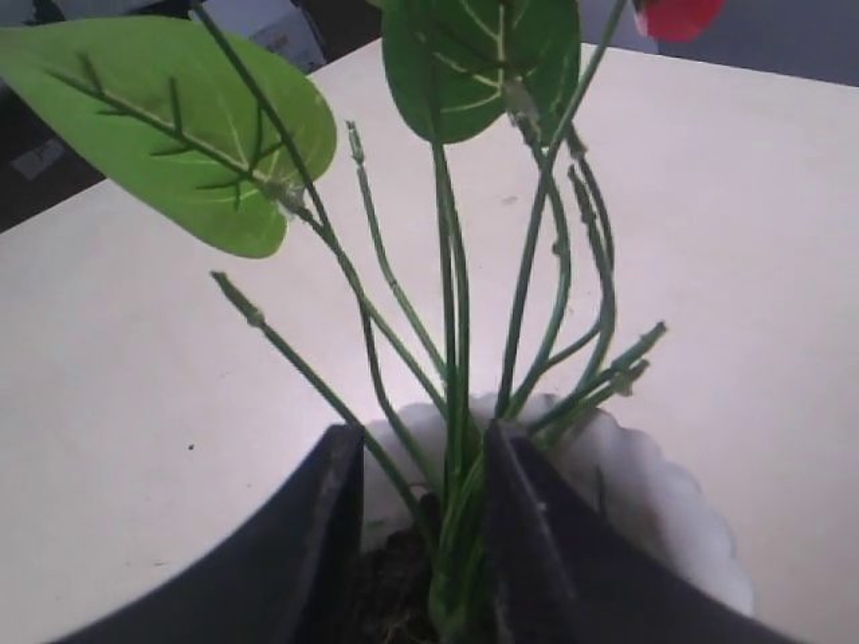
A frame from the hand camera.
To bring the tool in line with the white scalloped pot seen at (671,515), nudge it right.
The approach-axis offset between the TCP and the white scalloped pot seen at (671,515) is 0.024 m.
